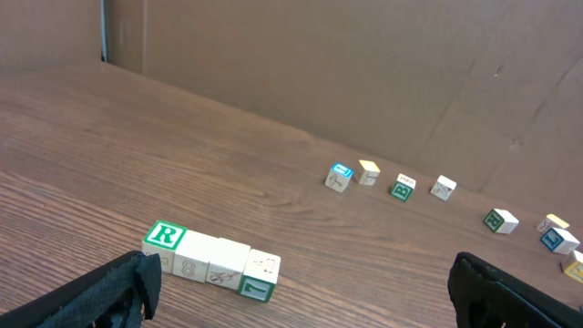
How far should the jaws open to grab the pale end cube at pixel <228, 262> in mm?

roughly 30 millimeters

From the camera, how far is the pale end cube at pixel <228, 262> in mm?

roughly 257 millimeters

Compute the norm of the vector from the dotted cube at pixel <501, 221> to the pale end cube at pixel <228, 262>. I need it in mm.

roughly 453 millimeters

